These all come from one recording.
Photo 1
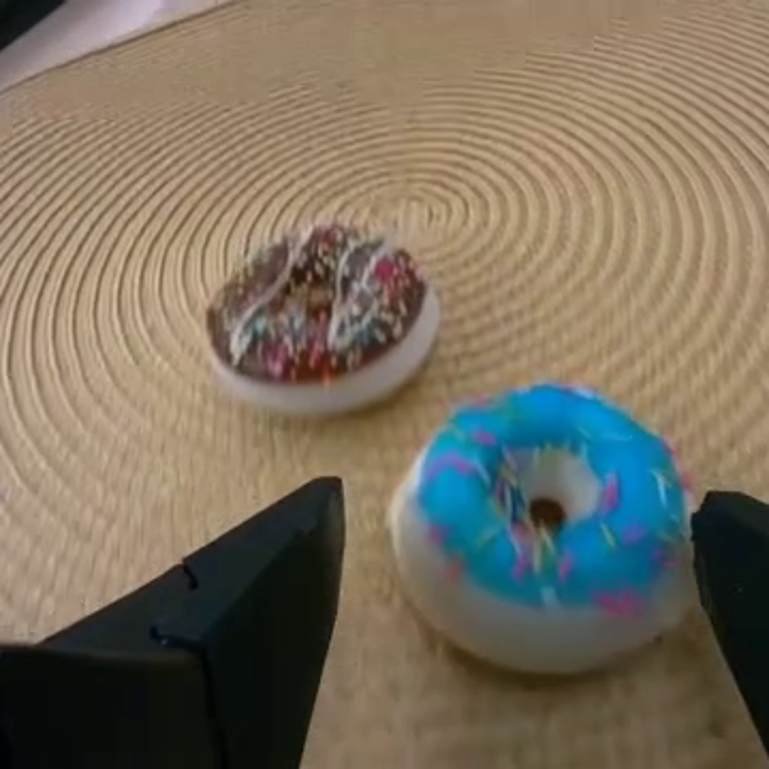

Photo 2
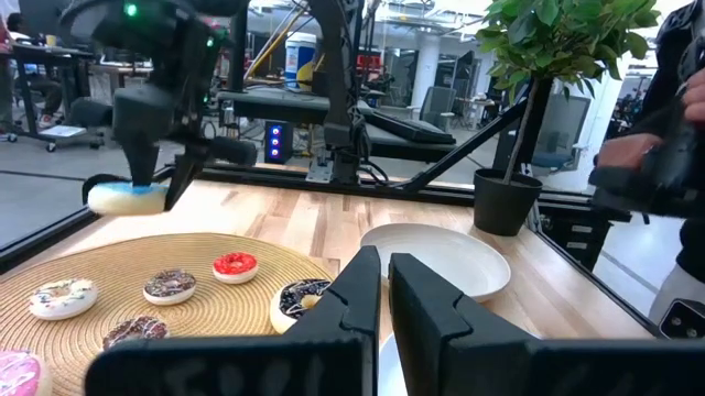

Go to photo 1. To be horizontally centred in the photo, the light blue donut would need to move left.
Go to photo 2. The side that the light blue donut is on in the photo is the left.
